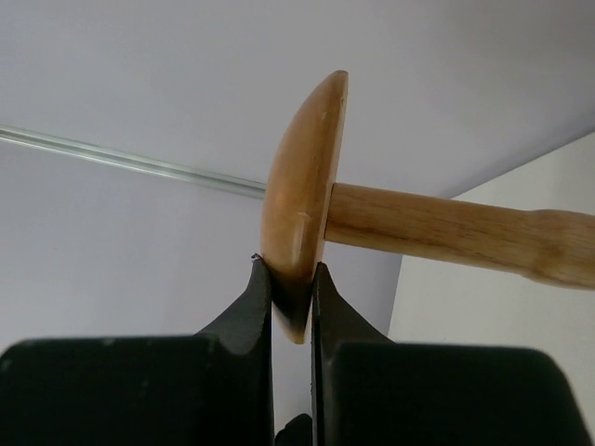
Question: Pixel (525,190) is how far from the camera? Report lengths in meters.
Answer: 0.37

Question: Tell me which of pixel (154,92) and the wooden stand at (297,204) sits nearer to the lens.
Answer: wooden stand at (297,204)

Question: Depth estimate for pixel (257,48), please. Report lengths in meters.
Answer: 0.32

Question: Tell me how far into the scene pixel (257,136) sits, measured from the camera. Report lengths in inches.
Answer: 20

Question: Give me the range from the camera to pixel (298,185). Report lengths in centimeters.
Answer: 11

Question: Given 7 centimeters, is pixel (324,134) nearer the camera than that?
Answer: No.

